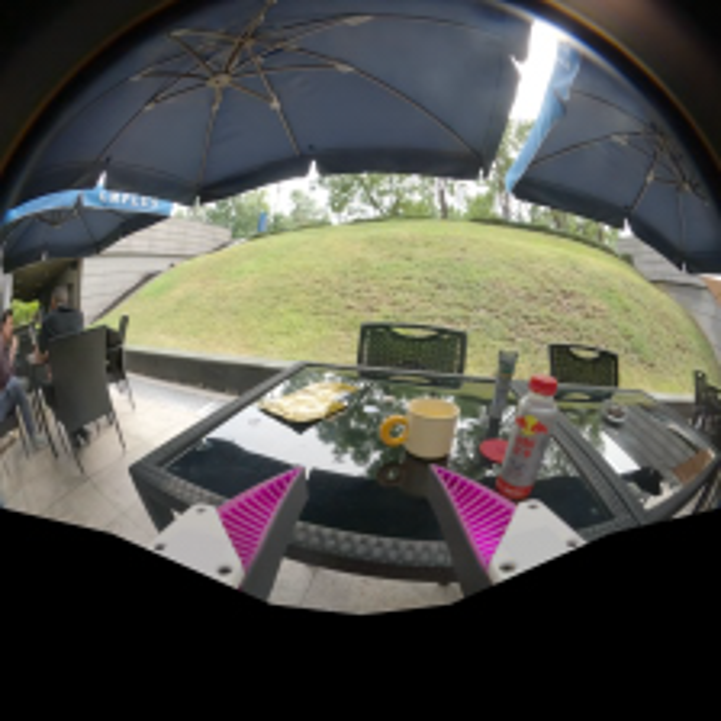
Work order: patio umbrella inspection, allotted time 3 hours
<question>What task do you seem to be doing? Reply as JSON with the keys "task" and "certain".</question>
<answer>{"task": "handling items on an outdoor table, possibly reaching for the mug", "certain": false}</answer>
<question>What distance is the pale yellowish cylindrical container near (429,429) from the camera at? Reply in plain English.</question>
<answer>43.3 cm or so.</answer>
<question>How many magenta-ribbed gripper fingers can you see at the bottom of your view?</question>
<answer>I can see two magenta-ribbed gripper fingers.</answer>
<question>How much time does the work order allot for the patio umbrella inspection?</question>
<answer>The work order allots 3 hours for the inspection.</answer>
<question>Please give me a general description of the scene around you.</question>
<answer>I'm at a dark glass-topped table on an outdoor patio, with a few items on it, including a mug and a bottle. Dark blue umbrellas stretch overhead, and a grassy slope rises behind the table with trees beyond it. A couple of people are seated off to the left.</answer>
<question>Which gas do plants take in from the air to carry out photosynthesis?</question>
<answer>Plants take in carbon dioxide for photosynthesis.</answer>
